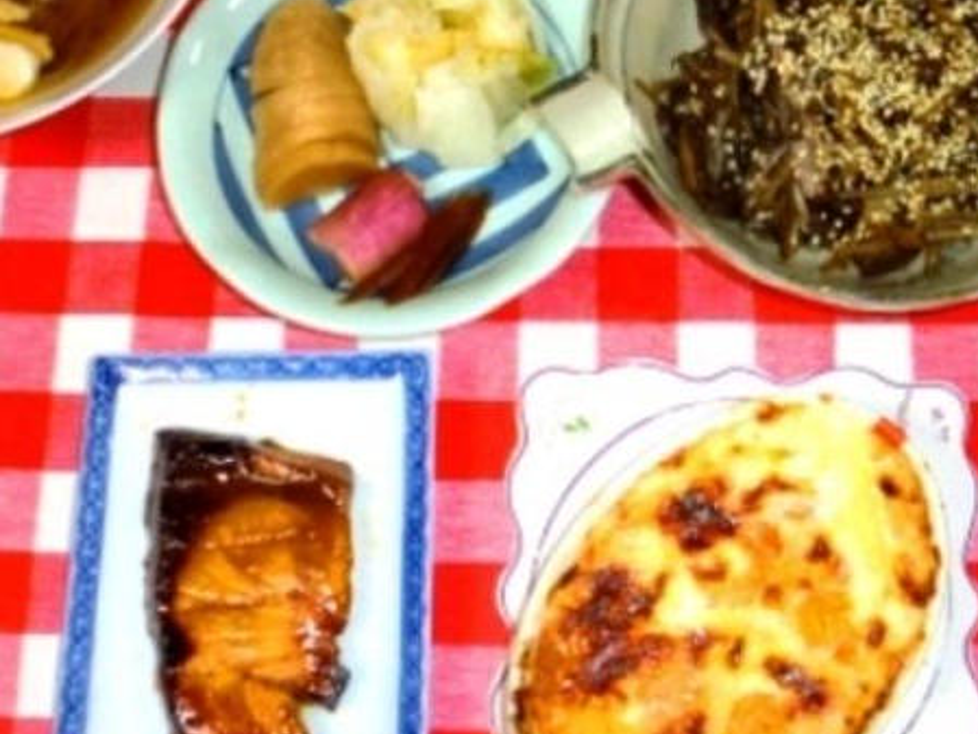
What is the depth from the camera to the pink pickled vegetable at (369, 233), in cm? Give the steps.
Edge pixels: (330, 257), (416, 181)
Real size across the view ≈ 4.6 cm
Size in the image = √((416 − 330)² + (257 − 181)²) = 115 px
Focal length ≈ 1750 px
Depth = focal length × real size ÷ size in the image = 1750 × 4.6 ÷ 115 = 70.0 cm
